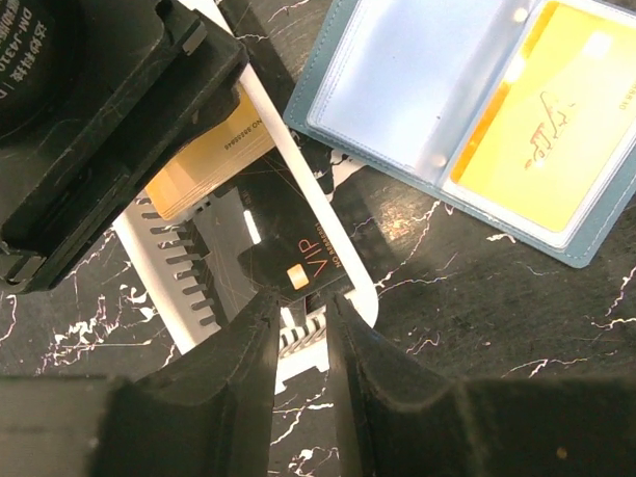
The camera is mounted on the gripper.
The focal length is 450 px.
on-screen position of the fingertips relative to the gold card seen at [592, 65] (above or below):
below
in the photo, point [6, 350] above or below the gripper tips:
below
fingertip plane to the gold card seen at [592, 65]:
9.5 cm
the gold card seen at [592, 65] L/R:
right
